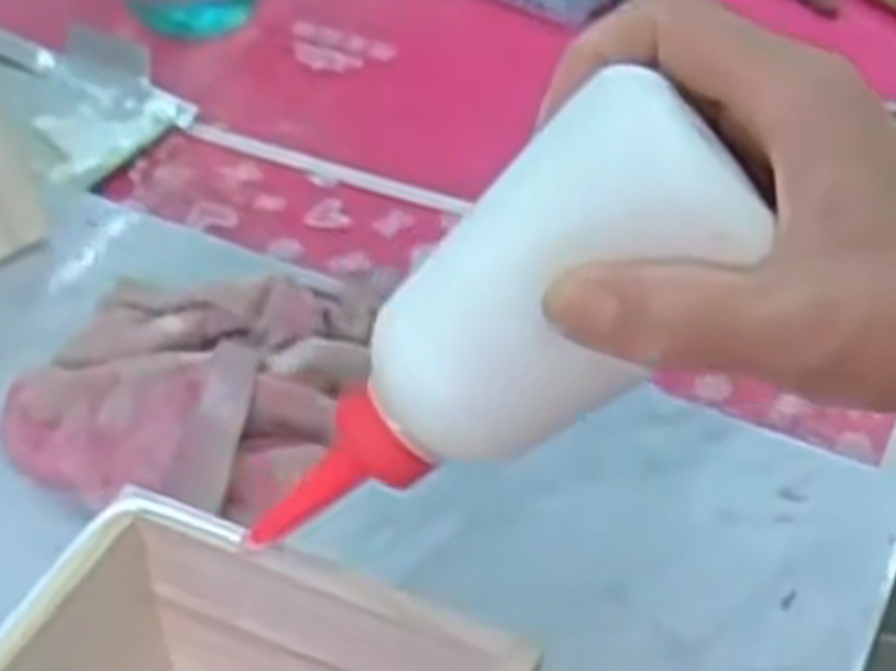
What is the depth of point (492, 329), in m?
0.337
